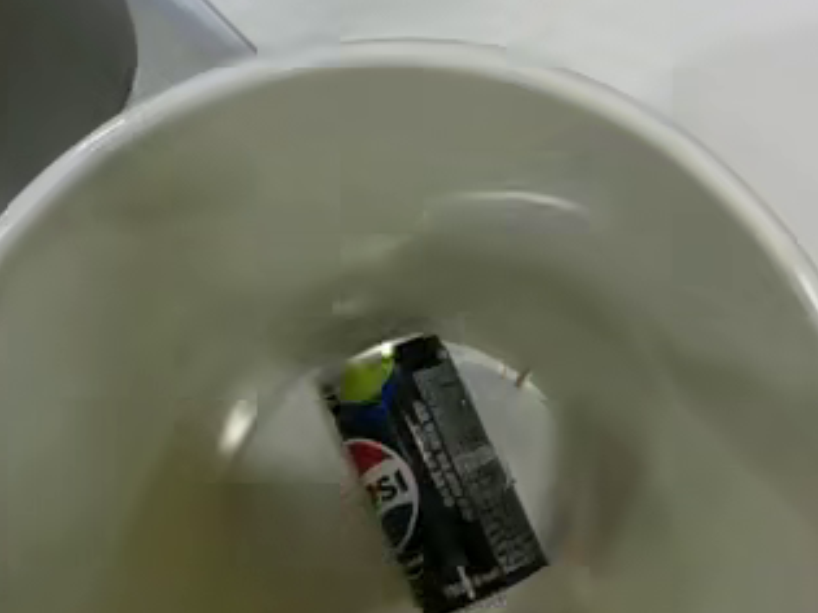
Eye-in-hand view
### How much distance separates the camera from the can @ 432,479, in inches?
14.8 in

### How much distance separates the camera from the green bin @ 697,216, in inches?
9.1 in

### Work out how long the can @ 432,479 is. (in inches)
4.1 in

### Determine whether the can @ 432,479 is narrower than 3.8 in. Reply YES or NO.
YES

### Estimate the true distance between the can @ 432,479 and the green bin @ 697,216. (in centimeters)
17.4 cm

